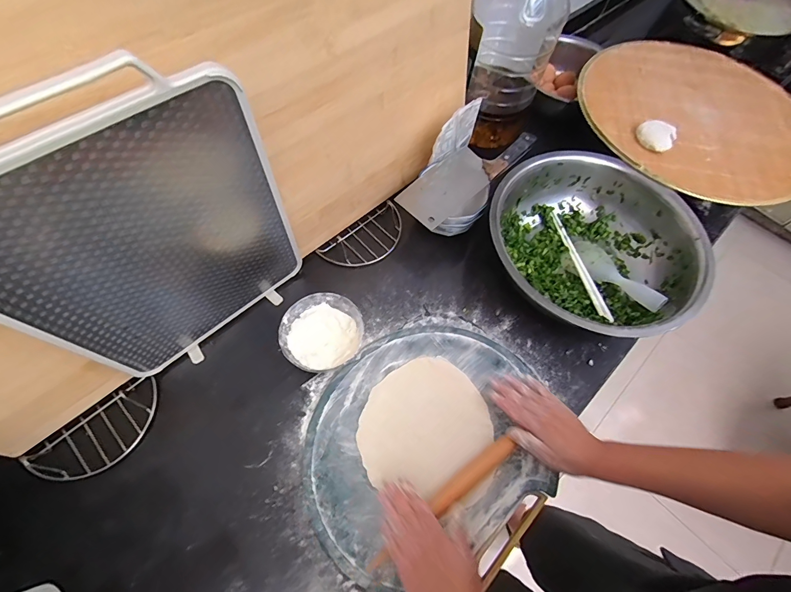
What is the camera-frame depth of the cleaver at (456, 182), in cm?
63.1
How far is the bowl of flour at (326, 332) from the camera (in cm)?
54.8
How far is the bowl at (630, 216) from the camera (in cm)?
61.1
